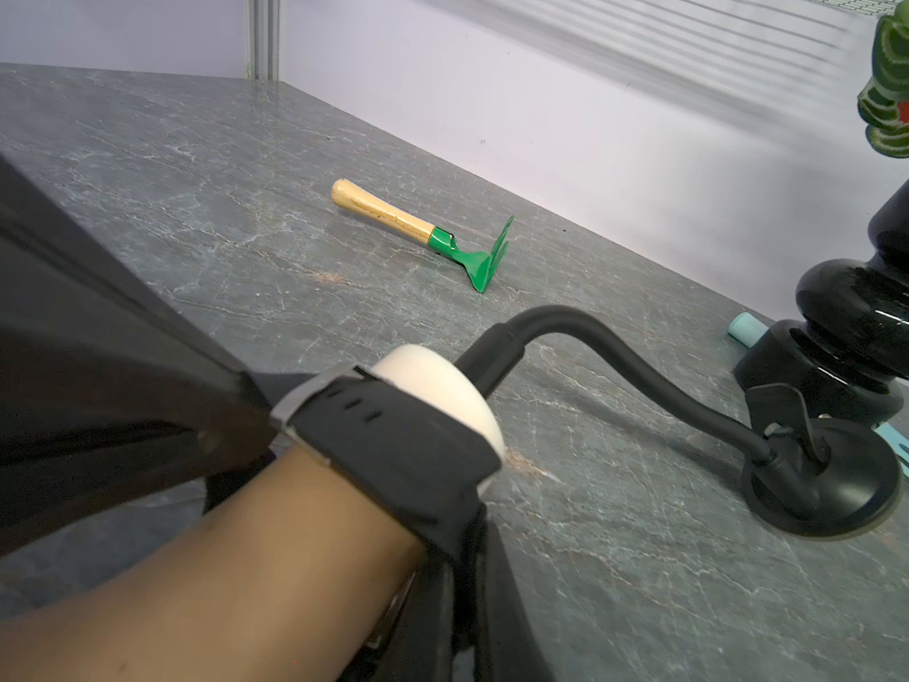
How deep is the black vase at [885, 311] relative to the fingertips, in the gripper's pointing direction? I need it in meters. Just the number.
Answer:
0.170
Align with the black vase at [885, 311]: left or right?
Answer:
right
